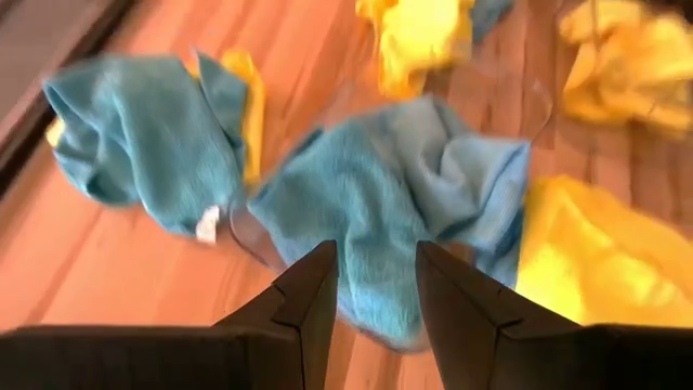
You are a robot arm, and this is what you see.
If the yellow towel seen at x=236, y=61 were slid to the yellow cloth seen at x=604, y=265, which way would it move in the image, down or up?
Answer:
down
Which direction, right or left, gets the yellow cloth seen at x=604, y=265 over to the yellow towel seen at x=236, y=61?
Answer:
left
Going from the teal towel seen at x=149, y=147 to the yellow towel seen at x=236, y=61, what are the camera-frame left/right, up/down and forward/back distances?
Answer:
2.4 inches right, 4.0 inches up, 2.2 inches forward
